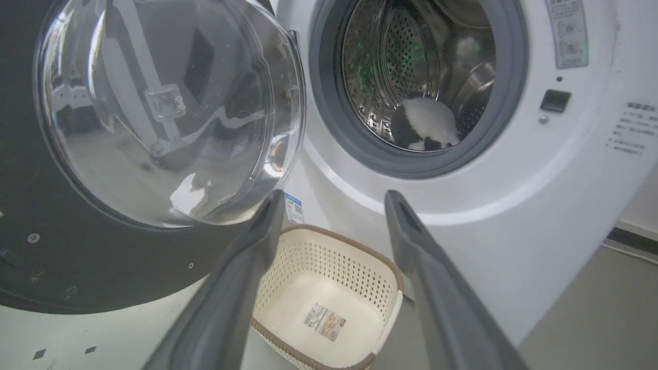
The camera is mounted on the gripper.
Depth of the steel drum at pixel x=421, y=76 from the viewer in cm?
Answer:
69.2 centimeters
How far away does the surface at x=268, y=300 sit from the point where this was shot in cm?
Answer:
58.0 centimeters
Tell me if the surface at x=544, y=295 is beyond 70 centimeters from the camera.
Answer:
no
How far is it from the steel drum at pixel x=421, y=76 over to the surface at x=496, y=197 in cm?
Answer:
47.4 centimeters
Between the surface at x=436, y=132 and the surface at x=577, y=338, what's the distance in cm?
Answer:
52.2 centimeters
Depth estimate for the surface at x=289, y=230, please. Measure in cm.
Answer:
58.3 centimeters
